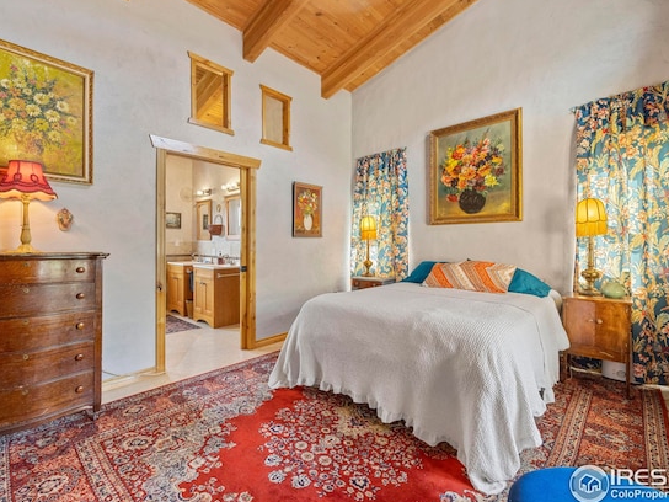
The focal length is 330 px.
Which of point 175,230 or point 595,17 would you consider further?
point 175,230

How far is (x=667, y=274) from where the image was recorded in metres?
2.60

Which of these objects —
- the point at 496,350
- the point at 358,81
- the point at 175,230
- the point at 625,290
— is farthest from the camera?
the point at 175,230

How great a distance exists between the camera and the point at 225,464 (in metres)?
1.69

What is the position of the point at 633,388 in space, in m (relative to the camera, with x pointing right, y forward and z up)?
(2.37, 2.64, -1.09)

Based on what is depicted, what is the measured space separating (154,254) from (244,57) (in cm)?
238

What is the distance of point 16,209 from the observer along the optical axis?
2.21 m

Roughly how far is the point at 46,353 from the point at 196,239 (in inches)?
178

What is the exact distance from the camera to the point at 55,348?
77.0 inches

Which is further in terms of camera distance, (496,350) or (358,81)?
(358,81)

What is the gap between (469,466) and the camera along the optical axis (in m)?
1.58

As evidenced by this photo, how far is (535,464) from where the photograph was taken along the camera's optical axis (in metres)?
1.72

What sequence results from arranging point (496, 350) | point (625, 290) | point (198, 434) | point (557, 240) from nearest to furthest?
point (496, 350) < point (198, 434) < point (625, 290) < point (557, 240)

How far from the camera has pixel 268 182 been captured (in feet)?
12.7

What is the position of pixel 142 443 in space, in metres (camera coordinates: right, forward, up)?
(-1.11, 1.85, -1.11)

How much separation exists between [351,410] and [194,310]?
3511 mm

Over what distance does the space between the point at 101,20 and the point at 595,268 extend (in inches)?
182

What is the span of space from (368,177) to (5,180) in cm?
374

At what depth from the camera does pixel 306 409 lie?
90.0 inches

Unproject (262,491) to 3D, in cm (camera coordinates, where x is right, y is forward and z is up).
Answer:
(-34, 151, -112)

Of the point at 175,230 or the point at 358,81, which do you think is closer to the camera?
the point at 358,81

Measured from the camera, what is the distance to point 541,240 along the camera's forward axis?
324 cm

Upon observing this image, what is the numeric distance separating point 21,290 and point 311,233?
9.70 feet
